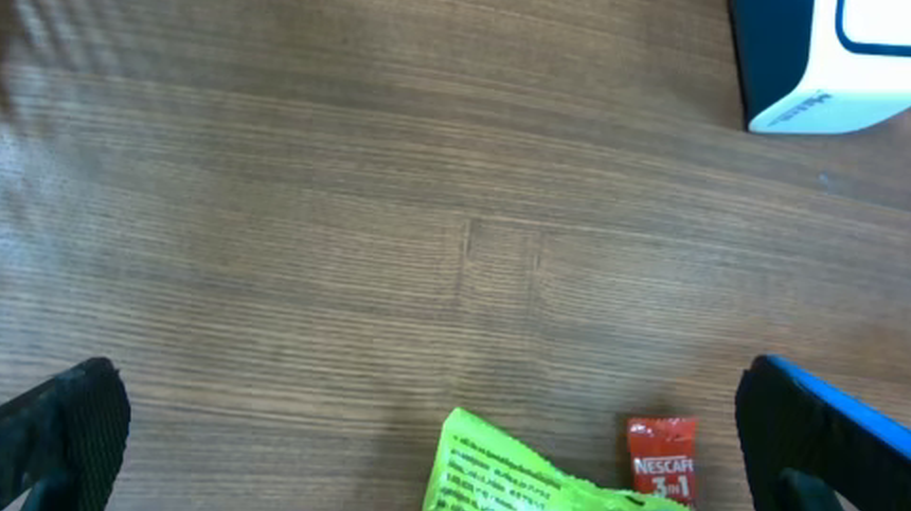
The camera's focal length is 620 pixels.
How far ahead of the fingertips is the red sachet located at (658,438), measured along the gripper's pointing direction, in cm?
13.4 centimeters
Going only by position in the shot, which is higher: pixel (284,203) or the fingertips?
Pixel (284,203)
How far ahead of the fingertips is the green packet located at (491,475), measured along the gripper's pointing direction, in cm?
9.7 centimeters
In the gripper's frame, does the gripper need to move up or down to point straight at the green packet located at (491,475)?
Down
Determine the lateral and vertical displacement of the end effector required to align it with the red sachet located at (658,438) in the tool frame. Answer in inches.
Right by 4.1 inches / down by 6.6 inches
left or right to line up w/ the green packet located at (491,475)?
Right
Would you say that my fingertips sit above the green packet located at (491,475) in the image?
Yes
